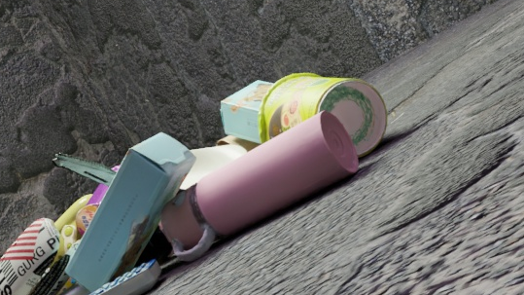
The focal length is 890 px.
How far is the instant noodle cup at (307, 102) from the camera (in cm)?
94.7
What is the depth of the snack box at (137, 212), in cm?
94.0
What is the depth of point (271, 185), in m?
0.830
